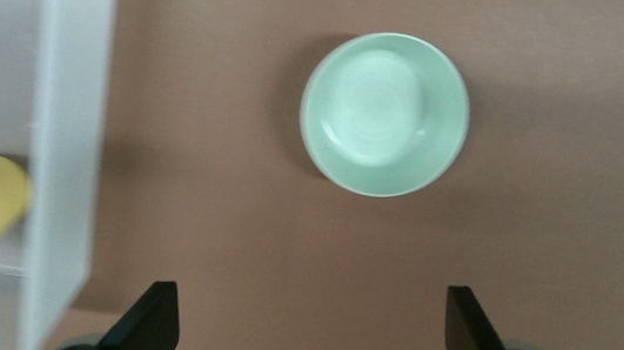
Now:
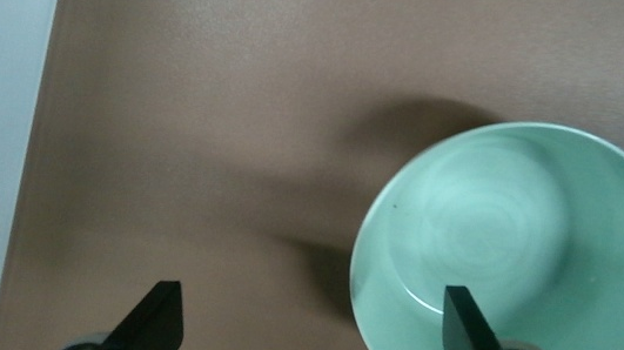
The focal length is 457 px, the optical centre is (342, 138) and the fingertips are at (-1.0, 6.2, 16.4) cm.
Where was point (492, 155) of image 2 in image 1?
[373, 61]
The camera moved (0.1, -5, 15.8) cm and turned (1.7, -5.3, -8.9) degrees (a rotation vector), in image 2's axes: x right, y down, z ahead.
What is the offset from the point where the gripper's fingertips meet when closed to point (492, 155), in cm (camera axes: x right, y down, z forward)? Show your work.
In image 1: (373, 61)
Lens distortion: small
With the camera's turn undone = (373, 61) rotated by (-1.7, 5.3, 8.9) degrees = (426, 83)
Disparity in y = 83 - 155 = -72 px
Pixels from centre = 83 - 138 = -55 px
Depth = (focal length * move down - pixels from centre * move ahead) / disparity = (457 * (-5) - (-55) * 15.8) / (-72) = (-2285 - (-869)) / (-72) = -1416 / (-72) = 19.7 cm
Right of the camera = (x - centre x) * depth / focal length = (492 - 342) * 19.7 / 457 = 6.5 cm
Down from the camera = (y - centre y) * depth / focal length = (155 - 138) * 19.7 / 457 = 0.7 cm
From the fingertips = (right, down, depth) - fingertips = (6.5, 0.7, 19.7) - (-1.0, 6.2, 16.4) = (7.5, -5.5, 3.3) cm
Between the fingers? no
